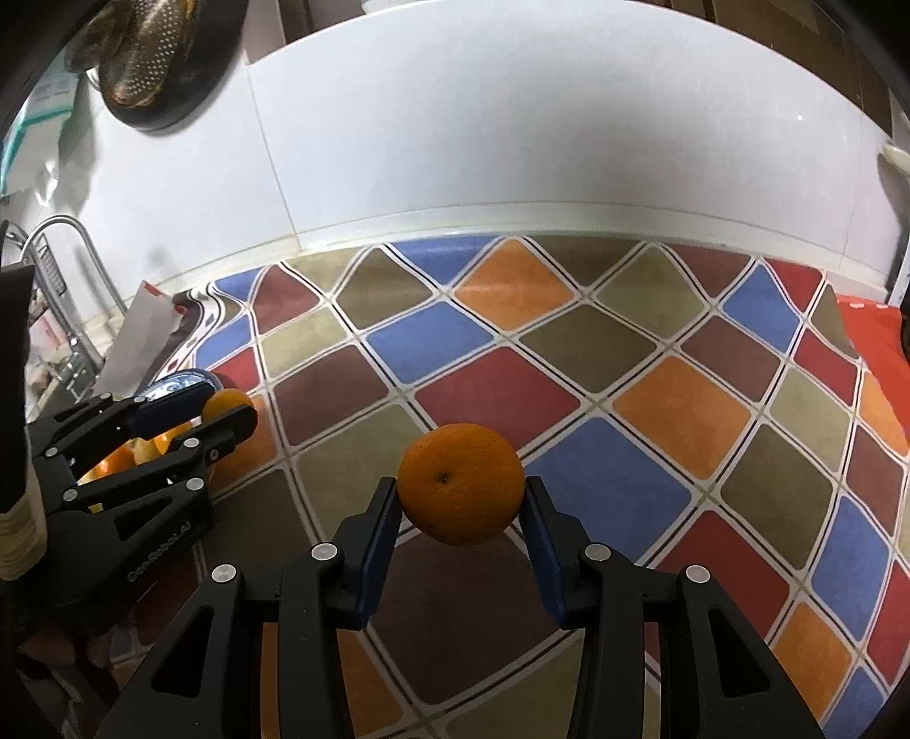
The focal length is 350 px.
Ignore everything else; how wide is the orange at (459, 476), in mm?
40 millimetres.
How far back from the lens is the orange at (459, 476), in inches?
4.1 inches.
